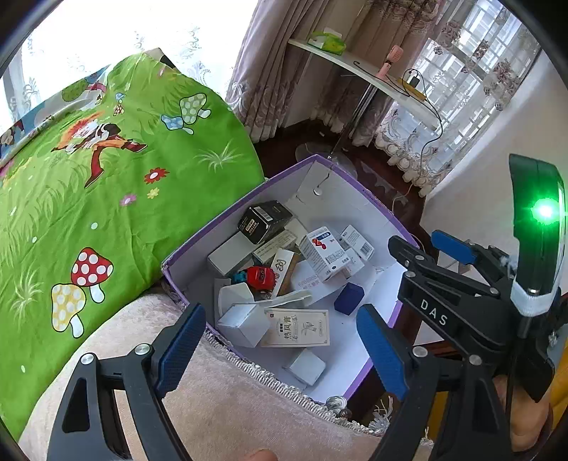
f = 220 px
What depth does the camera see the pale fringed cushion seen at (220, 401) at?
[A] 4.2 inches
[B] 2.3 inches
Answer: [A] 4.2 inches
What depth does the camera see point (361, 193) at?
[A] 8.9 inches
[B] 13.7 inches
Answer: [B] 13.7 inches
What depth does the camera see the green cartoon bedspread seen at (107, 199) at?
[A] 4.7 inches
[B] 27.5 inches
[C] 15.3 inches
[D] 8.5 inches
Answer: [D] 8.5 inches
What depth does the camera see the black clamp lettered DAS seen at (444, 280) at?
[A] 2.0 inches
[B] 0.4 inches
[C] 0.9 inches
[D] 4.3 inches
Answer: [D] 4.3 inches
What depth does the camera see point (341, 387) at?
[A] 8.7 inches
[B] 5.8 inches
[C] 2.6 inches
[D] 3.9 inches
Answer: [A] 8.7 inches
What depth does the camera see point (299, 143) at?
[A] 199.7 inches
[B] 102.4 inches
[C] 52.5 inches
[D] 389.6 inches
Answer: [C] 52.5 inches
